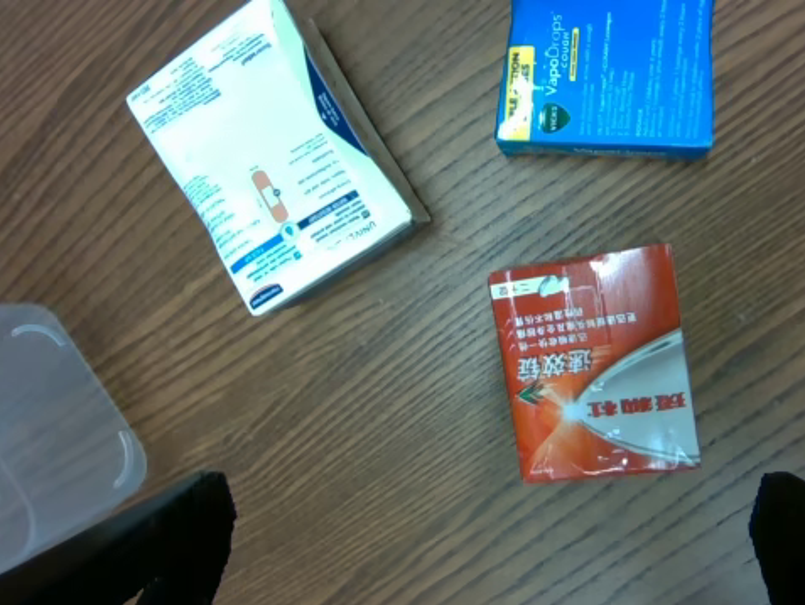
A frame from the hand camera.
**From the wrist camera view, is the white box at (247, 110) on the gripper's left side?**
Yes

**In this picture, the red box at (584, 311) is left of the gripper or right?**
Right

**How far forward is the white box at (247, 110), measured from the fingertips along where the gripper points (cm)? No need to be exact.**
16 cm

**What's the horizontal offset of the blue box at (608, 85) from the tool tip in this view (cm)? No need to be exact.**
Right 5 cm

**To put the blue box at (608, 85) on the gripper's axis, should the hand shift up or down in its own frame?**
Up

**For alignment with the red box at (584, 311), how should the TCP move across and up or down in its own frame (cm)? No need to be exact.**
Right 4 cm / down 2 cm

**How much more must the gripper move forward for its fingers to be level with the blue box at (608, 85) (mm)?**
148 mm

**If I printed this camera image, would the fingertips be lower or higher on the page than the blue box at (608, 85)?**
Lower

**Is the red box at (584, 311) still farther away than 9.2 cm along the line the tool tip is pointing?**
Yes

